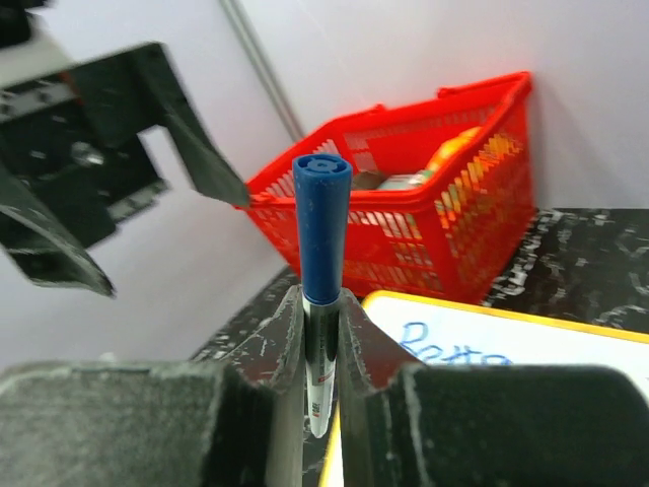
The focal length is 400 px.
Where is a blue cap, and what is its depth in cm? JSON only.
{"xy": [320, 175], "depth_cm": 8.3}
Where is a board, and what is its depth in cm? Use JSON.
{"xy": [442, 332], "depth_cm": 32.1}
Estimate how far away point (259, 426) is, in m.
0.049
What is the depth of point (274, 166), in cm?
78.3
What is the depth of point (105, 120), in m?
0.252
